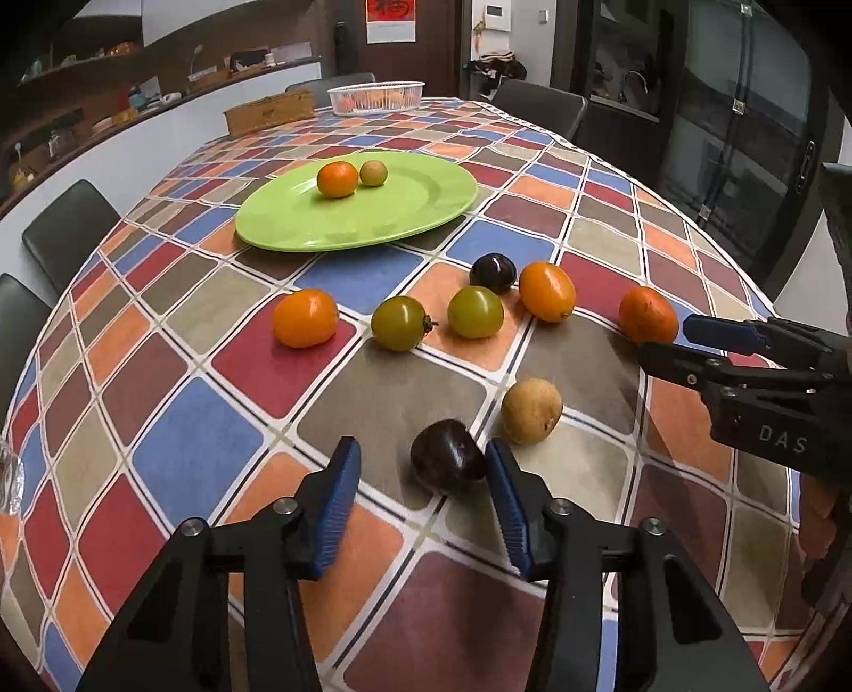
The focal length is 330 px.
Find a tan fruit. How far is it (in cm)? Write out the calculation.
Location: (531, 407)
Edges: (528, 379), (536, 442)
Size in the image = sqrt((536 - 528)^2 + (442 - 379)^2) = 64 px
True size: about 2.5 cm
Distance = focal length * true size / size in the image = 330 * 2.5 / 64 = 12.9 cm
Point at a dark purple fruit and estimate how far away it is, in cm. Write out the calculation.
Location: (448, 460)
Edges: (425, 428), (463, 489)
Size in the image = sqrt((463 - 425)^2 + (489 - 428)^2) = 72 px
True size: about 2.6 cm
Distance = focal length * true size / size in the image = 330 * 2.6 / 72 = 11.9 cm
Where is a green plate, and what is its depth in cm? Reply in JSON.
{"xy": [427, 190], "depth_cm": 27.6}
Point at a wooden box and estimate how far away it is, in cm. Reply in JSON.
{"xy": [270, 111], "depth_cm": 61.9}
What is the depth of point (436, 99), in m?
0.823
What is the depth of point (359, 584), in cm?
9.9
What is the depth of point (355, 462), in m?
0.114
